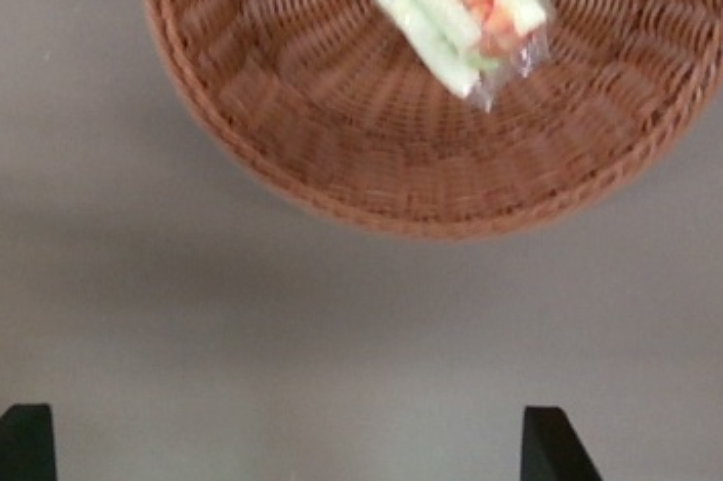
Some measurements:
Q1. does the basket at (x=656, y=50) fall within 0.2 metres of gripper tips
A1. no

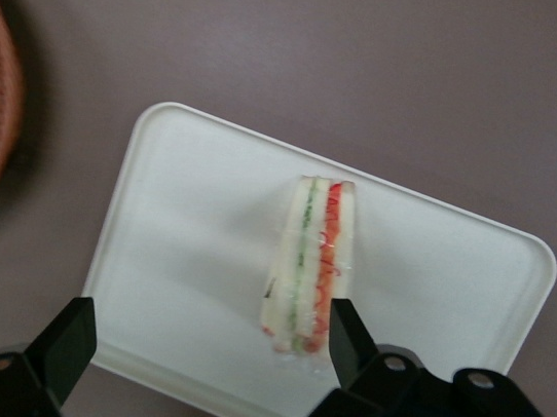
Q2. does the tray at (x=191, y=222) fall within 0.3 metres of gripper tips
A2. yes

